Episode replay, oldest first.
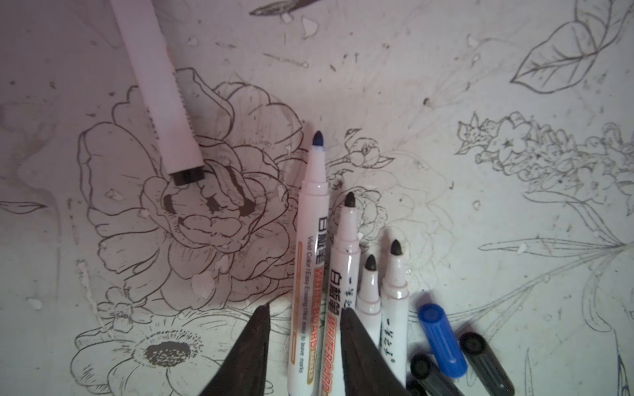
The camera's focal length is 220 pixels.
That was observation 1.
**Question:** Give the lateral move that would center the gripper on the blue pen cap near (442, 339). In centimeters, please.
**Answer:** 7.0 cm to the right

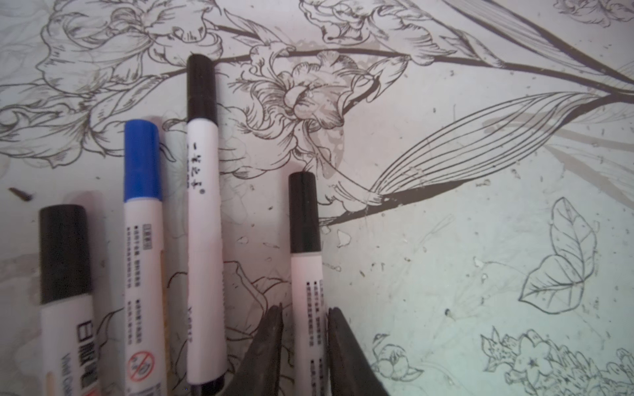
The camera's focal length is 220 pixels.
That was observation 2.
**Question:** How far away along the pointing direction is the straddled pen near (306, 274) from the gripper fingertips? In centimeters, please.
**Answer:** 0.8 cm

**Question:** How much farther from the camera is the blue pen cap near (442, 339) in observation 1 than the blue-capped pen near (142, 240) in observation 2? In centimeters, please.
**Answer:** 2.2 cm

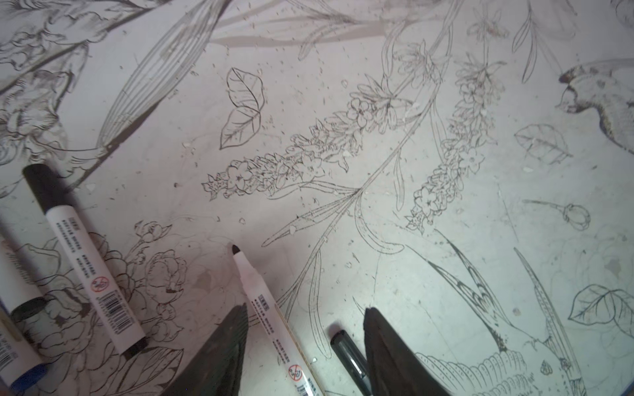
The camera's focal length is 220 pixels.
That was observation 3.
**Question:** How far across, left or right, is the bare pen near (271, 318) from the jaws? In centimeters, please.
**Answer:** 2.0 cm to the left

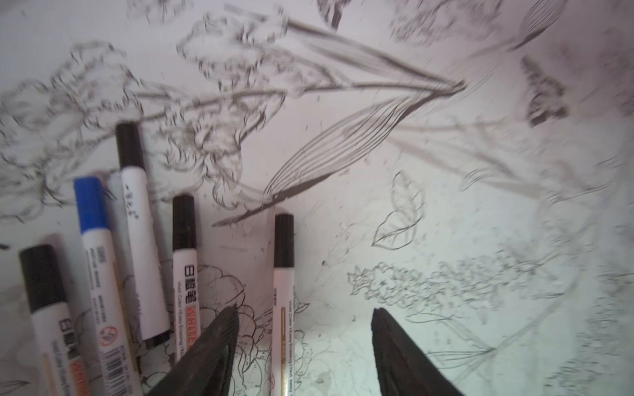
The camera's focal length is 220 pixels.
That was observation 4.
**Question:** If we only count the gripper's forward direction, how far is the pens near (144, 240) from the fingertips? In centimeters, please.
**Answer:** 5.0 cm

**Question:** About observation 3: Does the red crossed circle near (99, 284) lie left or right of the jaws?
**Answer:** left

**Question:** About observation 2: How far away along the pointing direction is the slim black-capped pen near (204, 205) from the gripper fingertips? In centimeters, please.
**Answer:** 2.0 cm

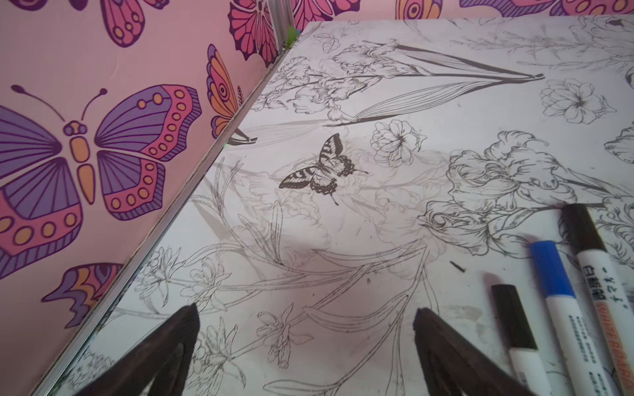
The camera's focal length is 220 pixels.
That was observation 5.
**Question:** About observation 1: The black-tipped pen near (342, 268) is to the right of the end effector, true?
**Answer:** yes

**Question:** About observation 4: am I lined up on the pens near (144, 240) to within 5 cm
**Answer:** no

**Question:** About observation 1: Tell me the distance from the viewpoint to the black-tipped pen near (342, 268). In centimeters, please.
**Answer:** 10.2 cm

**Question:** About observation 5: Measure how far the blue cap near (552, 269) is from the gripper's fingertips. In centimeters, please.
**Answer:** 17.2 cm

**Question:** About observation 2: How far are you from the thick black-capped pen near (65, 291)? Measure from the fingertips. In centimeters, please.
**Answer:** 9.1 cm

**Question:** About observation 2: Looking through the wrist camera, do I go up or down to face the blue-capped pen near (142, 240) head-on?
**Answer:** up

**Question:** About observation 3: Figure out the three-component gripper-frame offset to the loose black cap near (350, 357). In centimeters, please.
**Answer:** 3.0 cm to the right, 6.1 cm down and 2.0 cm forward

